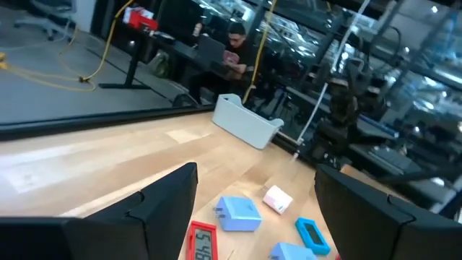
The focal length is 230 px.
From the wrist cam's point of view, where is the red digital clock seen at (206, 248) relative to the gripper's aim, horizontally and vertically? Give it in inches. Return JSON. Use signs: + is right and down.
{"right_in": -1.7, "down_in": 6.7}

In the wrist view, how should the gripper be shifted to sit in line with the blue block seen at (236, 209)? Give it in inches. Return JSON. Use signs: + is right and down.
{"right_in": -0.2, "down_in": 6.6}

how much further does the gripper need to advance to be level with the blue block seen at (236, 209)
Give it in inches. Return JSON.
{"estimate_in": 7.3}

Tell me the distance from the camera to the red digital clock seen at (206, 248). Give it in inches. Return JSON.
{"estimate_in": 11.0}

